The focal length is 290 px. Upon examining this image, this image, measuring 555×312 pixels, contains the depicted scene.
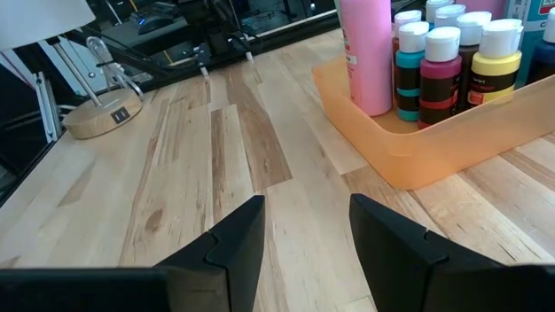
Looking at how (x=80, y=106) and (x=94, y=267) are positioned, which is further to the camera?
(x=80, y=106)

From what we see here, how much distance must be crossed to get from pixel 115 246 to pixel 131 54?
48.3cm

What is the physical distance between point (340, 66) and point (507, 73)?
168 mm

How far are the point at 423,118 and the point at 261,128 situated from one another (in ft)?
0.657

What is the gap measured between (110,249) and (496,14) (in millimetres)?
457

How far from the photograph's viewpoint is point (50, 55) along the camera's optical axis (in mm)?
568

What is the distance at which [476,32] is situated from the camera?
244 mm

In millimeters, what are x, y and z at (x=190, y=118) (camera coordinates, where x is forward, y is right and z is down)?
(486, -147, -64)

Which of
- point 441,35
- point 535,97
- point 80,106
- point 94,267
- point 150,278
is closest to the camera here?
point 150,278

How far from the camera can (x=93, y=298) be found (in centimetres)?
3.6

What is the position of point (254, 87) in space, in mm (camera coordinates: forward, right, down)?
(517, -42, -124)

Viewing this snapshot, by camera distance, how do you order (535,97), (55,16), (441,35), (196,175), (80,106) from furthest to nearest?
1. (80,106)
2. (55,16)
3. (196,175)
4. (441,35)
5. (535,97)

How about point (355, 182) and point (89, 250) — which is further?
point (89, 250)

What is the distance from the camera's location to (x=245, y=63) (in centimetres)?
64.3

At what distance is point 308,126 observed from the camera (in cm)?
36.8

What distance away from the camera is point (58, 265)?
29.1cm

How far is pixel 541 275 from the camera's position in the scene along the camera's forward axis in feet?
0.114

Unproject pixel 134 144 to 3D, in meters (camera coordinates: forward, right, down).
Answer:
(0.464, -0.229, -0.018)

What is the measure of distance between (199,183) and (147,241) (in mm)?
82

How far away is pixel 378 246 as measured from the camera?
8.0 centimetres

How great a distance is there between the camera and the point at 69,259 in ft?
0.966

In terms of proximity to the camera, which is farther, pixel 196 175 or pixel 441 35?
pixel 196 175

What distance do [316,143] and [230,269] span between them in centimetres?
28.4
